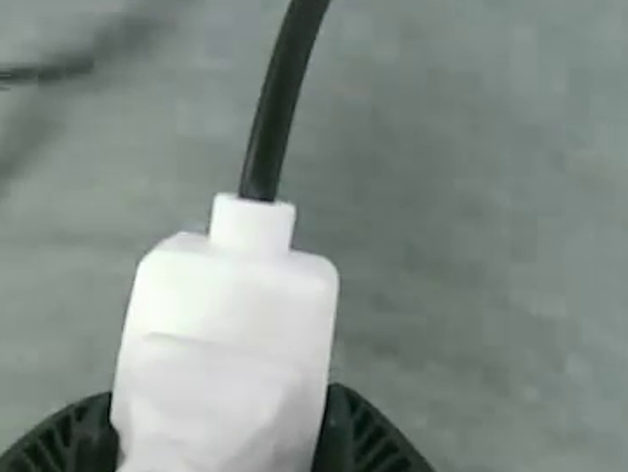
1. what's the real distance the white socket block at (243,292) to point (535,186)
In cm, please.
16.5
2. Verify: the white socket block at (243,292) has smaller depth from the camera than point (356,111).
Yes
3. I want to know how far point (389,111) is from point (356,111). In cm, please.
1.1
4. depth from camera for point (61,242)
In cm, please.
23.2
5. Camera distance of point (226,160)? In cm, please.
24.6
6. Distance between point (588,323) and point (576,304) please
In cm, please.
0.7
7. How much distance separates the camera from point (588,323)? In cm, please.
25.5
